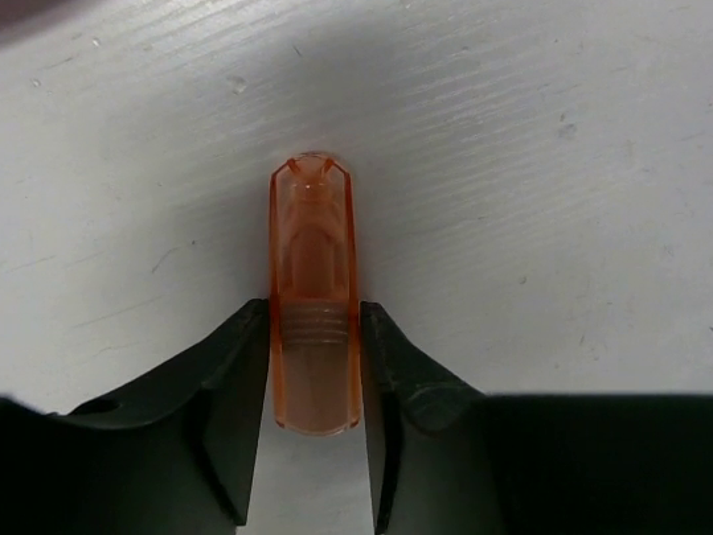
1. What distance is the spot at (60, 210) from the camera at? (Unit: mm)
136 mm
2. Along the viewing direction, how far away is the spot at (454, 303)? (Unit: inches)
6 in
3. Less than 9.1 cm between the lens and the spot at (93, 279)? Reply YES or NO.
NO
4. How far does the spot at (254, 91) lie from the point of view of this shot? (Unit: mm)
126 mm
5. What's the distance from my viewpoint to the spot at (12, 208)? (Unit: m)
0.13 m
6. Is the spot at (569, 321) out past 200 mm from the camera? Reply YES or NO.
NO
